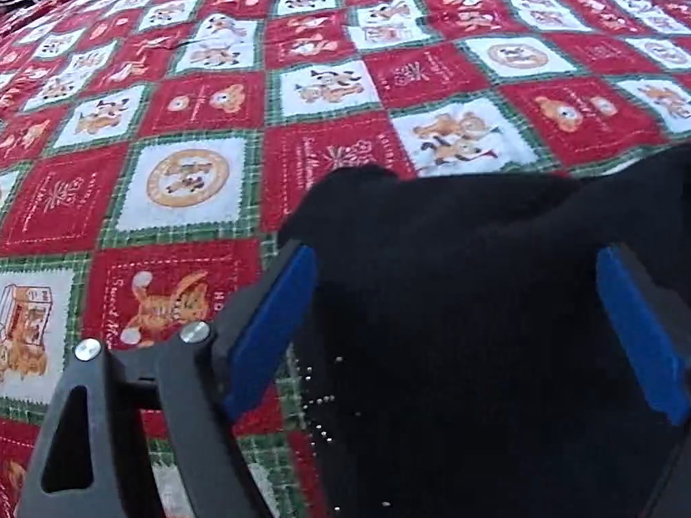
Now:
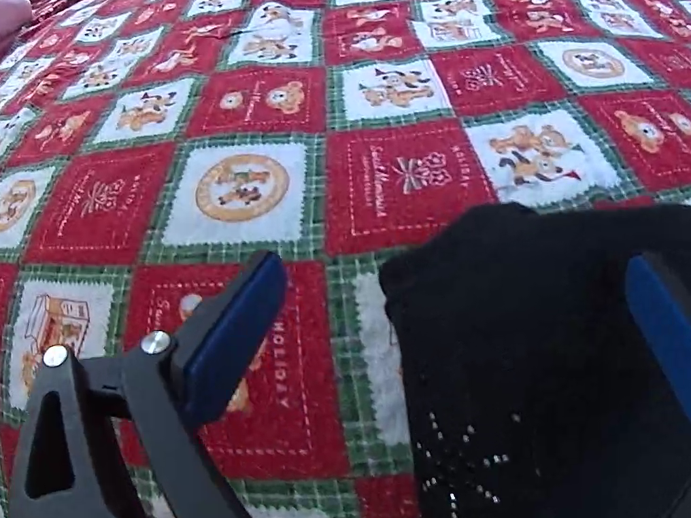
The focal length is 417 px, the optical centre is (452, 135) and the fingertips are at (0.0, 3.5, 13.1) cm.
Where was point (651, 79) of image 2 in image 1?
[575, 67]
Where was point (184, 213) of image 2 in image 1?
[136, 202]
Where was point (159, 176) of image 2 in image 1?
[113, 172]
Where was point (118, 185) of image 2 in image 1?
[77, 183]
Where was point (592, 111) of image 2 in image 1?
[512, 98]
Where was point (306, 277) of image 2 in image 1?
[243, 251]
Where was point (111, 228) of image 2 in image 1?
[71, 220]
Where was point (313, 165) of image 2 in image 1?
[251, 156]
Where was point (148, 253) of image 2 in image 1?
[104, 239]
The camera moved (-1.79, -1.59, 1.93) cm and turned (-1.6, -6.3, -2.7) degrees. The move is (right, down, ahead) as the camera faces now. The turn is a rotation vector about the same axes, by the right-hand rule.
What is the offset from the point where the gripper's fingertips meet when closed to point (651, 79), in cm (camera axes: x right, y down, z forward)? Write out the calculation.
Match in image 1: (575, 67)
Lens distortion: too large to triangulate
Depth ≈ 31.8 cm
Right of the camera ≈ 16.7 cm
Down from the camera ≈ -4.7 cm
From the fingertips = (right, down, depth) − fingertips = (16.7, -4.7, 31.8) − (0.0, 3.5, 13.1) = (16.7, -8.2, 18.7) cm
Between the fingers? no
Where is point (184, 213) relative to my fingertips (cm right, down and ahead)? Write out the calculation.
Match in image 1: (136, 202)
Lens distortion: noticeable, but triangulation still works here
Corrected for the turn = (136, 202) rotated by (1.6, 6.3, 2.7) degrees = (202, 173)
Parallax in y = 173 − 213 = -40 px
Pixels from centre = 173 − 135 = 38 px
Depth = (focal length × move down − pixels from centre × move ahead) ÷ parallax = (417 × (-1.59) − 38 × 1.93) ÷ (-40) = (-663.03 − 73.34) ÷ (-40) = -736.37 ÷ (-40) = 18.4 cm
Right of the camera ≈ -14.1 cm
Down from the camera ≈ 4.1 cm
From the fingertips = (right, down, depth) − fingertips = (-14.1, 4.1, 18.4) − (0.0, 3.5, 13.1) = (-14.1, 0.6, 5.3) cm
Between the fingers? no
